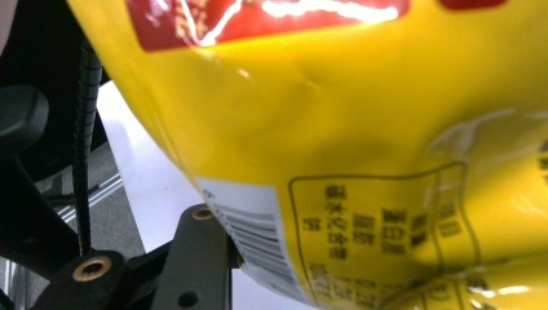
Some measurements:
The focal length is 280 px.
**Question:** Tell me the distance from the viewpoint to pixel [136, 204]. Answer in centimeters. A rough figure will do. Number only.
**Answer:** 25

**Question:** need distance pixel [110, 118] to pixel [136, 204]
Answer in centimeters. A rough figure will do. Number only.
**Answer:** 15

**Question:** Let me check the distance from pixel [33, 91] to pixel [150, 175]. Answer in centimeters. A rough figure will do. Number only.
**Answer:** 14

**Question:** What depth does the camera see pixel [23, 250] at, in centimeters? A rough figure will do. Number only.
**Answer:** 30

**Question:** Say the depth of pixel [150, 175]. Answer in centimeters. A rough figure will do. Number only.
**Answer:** 26

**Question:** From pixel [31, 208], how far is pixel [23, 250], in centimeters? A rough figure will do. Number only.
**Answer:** 5

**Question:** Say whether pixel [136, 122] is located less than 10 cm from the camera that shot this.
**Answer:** nope

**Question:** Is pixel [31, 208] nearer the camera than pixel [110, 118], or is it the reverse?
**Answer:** pixel [31, 208]

